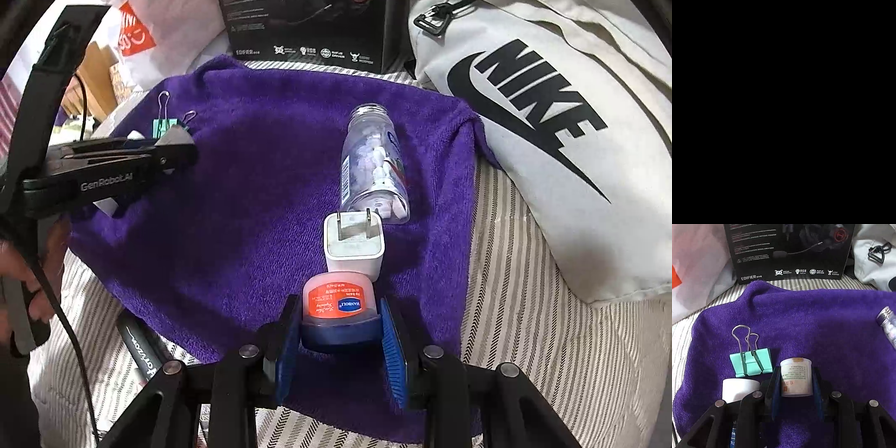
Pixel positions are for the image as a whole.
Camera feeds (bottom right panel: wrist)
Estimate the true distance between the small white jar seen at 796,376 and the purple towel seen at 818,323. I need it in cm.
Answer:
8.5 centimetres
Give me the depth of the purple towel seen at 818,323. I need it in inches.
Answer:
6.3 inches
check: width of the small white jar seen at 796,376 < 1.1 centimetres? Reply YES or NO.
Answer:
NO
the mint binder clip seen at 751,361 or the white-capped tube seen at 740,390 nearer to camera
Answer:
The white-capped tube
